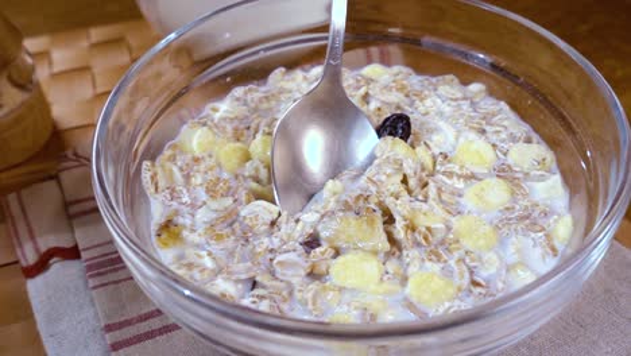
Q: What's the range from the camera to pixel x=349, y=60? Report lengths in centimeters. A rough figure will do. Answer in JSON.
A: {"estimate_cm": 44}
Q: Depth reading at the dried fruit piece at x=356, y=232? Report lengths in centimeters. A rough figure will do. Answer in JSON.
A: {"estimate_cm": 35}
Q: What's the camera's distance to pixel x=444, y=138? Report lengths in centimeters. A rough figure will do. Answer in JSON.
A: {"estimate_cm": 39}
